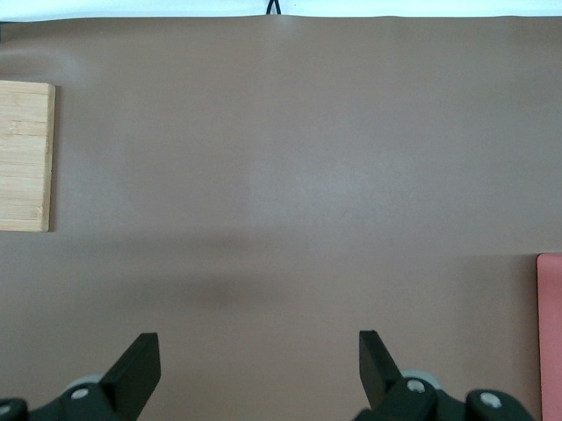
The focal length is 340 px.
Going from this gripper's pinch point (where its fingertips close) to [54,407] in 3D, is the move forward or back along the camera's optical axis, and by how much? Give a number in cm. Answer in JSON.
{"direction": "back", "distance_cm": 6.4}

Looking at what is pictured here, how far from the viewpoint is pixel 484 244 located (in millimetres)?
550

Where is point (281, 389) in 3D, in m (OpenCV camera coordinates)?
(-0.003, 0.288, 0.546)

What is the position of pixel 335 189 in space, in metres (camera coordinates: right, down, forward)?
(0.084, -0.036, 0.551)

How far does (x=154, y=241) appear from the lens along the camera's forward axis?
1.801 ft

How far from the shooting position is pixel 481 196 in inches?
21.70

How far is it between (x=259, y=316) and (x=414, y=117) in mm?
411

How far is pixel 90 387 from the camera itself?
0.356ft

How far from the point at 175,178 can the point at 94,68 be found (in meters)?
0.226

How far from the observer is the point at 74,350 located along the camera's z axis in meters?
0.546

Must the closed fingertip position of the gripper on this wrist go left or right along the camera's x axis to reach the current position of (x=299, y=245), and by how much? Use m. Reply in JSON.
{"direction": "right", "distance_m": 0.036}

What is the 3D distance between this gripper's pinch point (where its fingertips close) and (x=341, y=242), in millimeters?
400

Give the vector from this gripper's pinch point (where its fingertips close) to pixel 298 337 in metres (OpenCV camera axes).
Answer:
(0.035, 0.143, 0.383)

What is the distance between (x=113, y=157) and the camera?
1.806ft

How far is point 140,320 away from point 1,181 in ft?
1.025

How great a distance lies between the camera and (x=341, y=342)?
0.547 meters

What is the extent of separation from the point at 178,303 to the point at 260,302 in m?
0.132

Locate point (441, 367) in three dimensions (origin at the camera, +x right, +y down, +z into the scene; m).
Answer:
(0.257, 0.252, 0.547)

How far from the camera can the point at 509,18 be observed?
1.815 ft

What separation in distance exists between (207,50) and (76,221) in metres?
0.352

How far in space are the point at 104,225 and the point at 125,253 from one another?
55 mm

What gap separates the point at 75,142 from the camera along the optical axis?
55.0 centimetres
